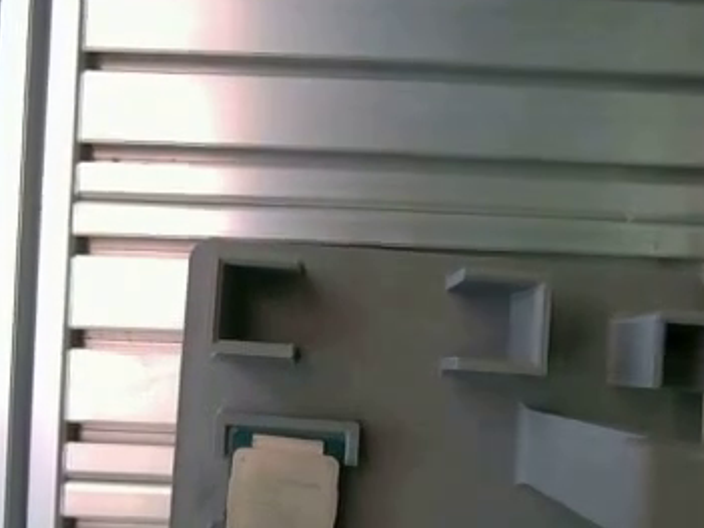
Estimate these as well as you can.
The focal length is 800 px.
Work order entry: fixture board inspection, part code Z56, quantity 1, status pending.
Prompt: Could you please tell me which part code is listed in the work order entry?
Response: The part code listed is Z56.

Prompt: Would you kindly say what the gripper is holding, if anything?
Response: No gripper or held object is visible.

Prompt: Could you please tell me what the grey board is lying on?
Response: A grooved, silvery metal surface.

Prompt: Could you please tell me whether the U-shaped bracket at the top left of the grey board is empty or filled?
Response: It appears empty.

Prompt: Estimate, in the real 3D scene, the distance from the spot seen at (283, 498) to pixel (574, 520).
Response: 0.122 metres.

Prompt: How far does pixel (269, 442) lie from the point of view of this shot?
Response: 0.310 metres.

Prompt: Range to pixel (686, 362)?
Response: 0.319 metres.

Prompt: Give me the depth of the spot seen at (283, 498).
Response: 0.307 metres.

